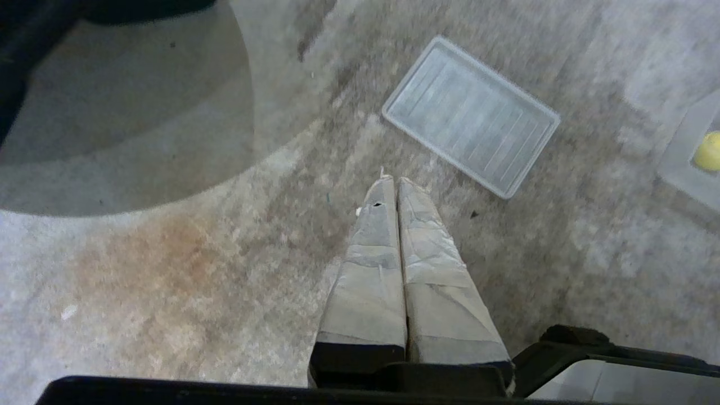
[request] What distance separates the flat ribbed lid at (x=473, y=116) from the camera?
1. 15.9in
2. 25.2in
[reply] 2. 25.2in
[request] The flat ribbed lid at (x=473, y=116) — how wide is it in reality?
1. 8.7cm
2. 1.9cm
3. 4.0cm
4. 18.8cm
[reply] 4. 18.8cm
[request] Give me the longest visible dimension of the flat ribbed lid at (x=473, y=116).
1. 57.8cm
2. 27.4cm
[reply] 2. 27.4cm
